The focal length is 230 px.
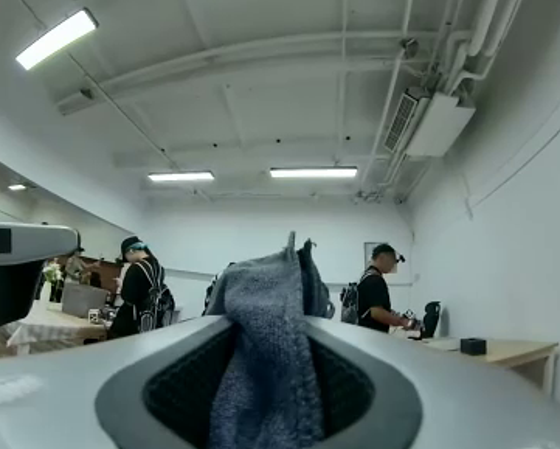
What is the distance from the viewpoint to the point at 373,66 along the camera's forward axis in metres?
2.035

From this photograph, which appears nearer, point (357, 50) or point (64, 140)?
point (357, 50)

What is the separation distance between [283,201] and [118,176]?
3548mm

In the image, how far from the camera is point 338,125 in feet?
9.938

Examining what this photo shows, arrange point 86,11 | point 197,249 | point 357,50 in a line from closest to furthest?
point 86,11
point 357,50
point 197,249

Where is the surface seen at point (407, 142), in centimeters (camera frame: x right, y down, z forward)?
(157.2, -96.8, 259.0)

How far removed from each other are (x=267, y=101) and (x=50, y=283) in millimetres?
3015

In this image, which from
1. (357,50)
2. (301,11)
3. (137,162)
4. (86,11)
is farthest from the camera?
(137,162)

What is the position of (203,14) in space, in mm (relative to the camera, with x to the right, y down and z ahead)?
(-718, -2051, 1699)

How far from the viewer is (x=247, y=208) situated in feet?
16.084

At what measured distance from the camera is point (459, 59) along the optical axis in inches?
55.68

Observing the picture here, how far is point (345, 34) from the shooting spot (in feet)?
5.851

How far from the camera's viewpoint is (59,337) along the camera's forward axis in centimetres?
103.8

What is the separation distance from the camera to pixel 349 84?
2460 millimetres

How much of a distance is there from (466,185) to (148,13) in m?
4.106

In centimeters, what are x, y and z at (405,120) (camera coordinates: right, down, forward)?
(136.6, -107.7, 221.7)

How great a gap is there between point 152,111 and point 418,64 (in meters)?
3.505

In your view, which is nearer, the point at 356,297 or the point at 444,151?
the point at 356,297

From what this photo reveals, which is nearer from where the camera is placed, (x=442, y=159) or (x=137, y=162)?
(x=442, y=159)

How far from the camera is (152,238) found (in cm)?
497.8

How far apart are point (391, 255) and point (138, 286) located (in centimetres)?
217.0

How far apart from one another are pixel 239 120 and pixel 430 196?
3.217 meters

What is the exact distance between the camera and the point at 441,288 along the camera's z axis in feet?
10.224
